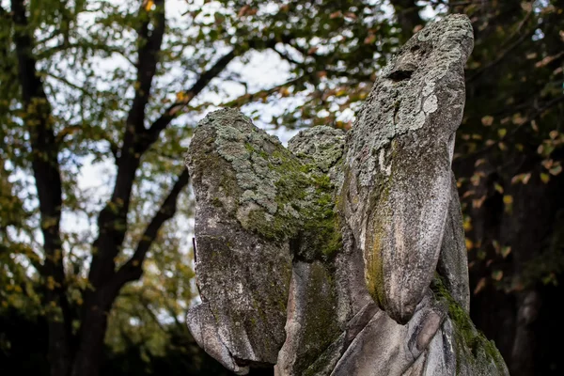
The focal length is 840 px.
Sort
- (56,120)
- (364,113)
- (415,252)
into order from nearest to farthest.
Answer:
(415,252), (364,113), (56,120)

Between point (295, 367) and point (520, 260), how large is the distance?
7.92m

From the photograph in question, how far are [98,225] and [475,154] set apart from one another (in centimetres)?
528

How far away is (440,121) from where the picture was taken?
242cm

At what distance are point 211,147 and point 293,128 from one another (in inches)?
231

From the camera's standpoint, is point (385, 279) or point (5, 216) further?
point (5, 216)

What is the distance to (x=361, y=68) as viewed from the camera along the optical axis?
9.16m

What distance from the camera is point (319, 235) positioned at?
2.76m

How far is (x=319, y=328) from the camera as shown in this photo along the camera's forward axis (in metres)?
2.64

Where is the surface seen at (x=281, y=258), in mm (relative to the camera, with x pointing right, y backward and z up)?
(-1, -2617, -219)

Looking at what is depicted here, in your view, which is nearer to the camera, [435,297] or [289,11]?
[435,297]

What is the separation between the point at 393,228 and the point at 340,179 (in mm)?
567

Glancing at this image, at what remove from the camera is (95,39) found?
37.9 ft

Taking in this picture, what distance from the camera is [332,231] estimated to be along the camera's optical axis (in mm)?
2754

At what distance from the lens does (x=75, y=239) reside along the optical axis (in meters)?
11.7

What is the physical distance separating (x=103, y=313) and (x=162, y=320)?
6652mm

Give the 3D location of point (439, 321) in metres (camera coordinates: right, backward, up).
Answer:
(0.47, -2.49, -0.40)

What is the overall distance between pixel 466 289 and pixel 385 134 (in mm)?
733

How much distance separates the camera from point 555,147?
832 cm

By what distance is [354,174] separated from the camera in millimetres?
2637

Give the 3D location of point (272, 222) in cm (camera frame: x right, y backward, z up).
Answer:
(-3, -268, -11)

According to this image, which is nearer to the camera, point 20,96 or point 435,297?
point 435,297

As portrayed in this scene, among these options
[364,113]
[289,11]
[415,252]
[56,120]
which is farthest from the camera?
[56,120]
